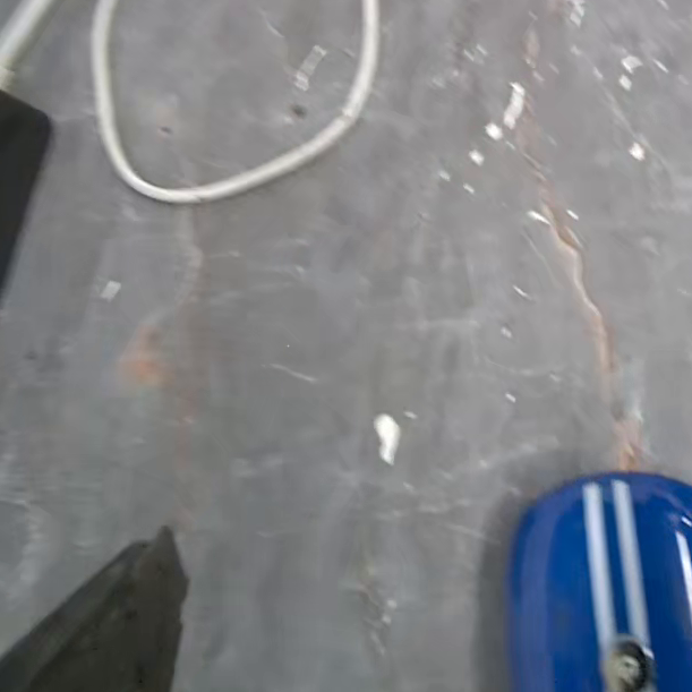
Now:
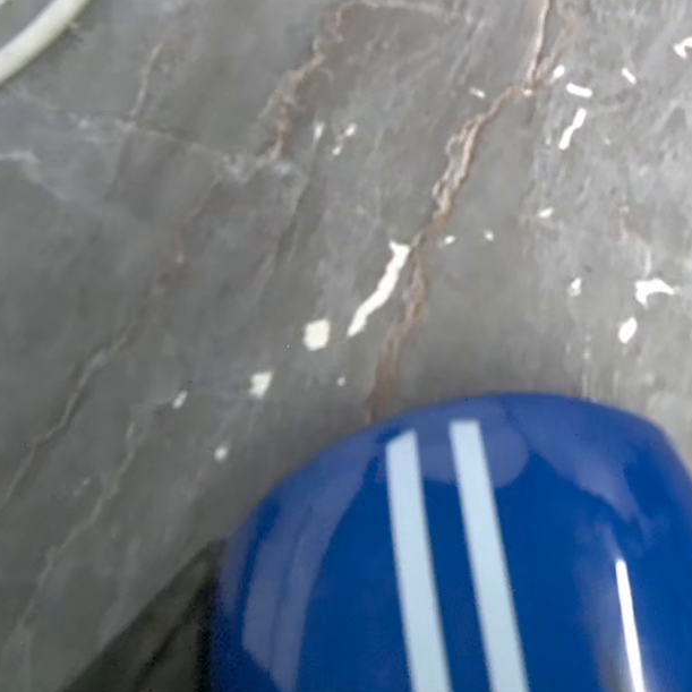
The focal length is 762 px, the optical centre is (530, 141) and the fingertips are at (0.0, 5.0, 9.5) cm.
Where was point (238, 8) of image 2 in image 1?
[417, 21]
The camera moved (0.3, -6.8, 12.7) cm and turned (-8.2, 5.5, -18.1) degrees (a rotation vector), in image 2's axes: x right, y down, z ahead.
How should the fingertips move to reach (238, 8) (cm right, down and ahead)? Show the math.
In image 1: (417, 21)
Lens distortion: small
With the camera's turn undone = (417, 21) rotated by (8.2, -5.5, 18.1) degrees = (400, -139)
Shift in x = 400 - 238 = 162 px
Pixels from centre = 400 - 530 = -130 px
Depth = (focal length · move right - pixels from centre · move ahead) / shift = (762 · 0.3 - (-130) · 12.7) / 162 = (228.6 - (-1651)) / 162 = 1879.6 / 162 = 11.6 cm
Right of the camera = (x - centre x) · depth / focal length = (238 - 530) · 11.6 / 762 = -4.4 cm
Down from the camera = (y - centre y) · depth / focal length = (8 - 141) · 11.6 / 762 = -2.0 cm
From the fingertips = (right, down, depth) - fingertips = (-4.4, -2.0, 11.6) - (0.0, 5.0, 9.5) = (-4.4, -7.0, 2.1) cm
Between the fingers? no
